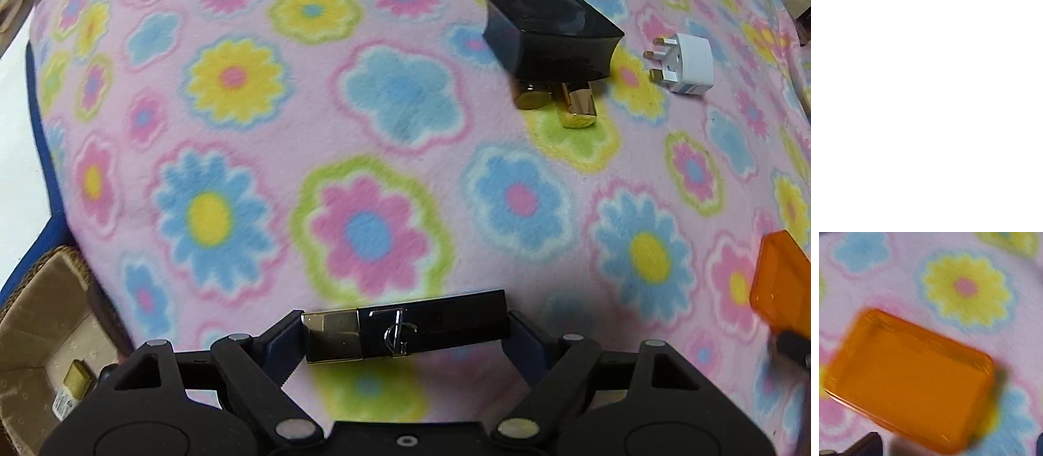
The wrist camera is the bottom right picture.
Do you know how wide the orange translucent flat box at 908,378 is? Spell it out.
Six centimetres
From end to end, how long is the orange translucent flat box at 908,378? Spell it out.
Ten centimetres
